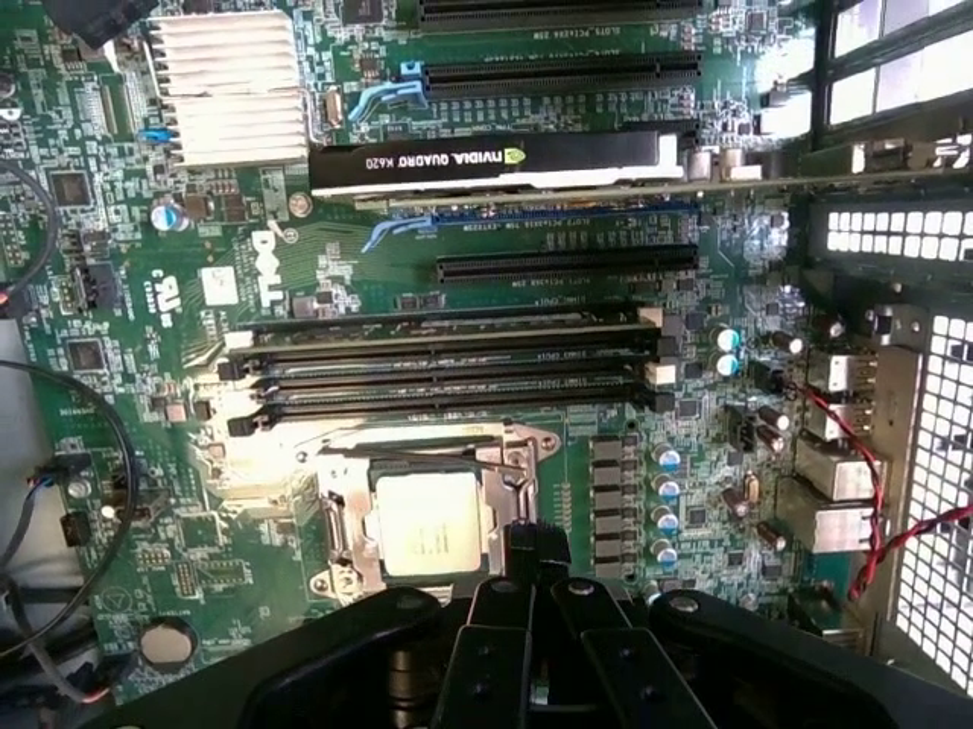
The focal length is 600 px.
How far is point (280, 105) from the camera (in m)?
0.192
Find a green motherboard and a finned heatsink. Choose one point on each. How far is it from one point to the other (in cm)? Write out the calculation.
Green motherboard: at (143, 304), depth ≈ 21.6 cm
Finned heatsink: at (224, 67), depth ≈ 18.7 cm
Gap across the image ≈ 8.3 cm
Depth gap = 21.6 - 18.7 = 2.9 cm
Total distance = sqrt(gap across the image^2 + depth gap^2) = sqrt(8.3^2 + 2.9^2) = 8.8 cm
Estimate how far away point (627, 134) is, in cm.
13.7
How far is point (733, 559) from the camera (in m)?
0.246
